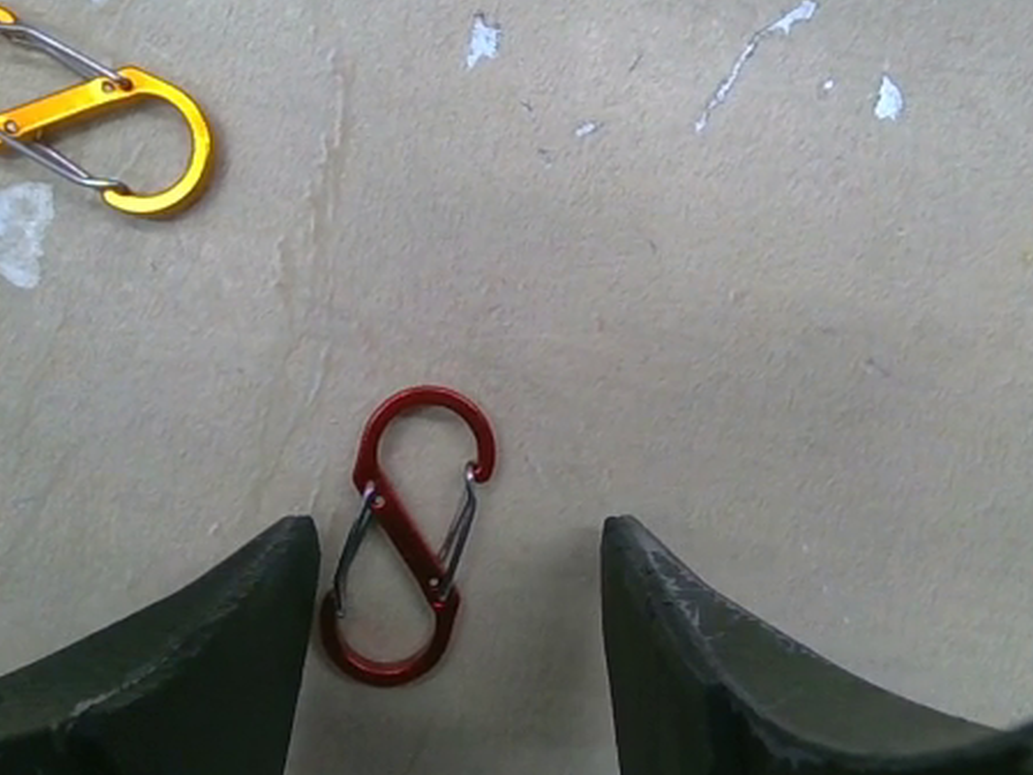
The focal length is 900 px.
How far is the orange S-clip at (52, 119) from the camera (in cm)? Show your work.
Physical size ≈ 1.9 cm
Edges: (34, 160), (82, 55)
Size in the image = √((82 - 34)² + (160 - 55)²) = 115 px
Depth = focal length · physical size / size in the image = 900 · 1.9 / 115 = 14.9 cm
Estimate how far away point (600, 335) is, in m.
0.154
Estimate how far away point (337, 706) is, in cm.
15.5
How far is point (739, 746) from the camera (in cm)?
6.4
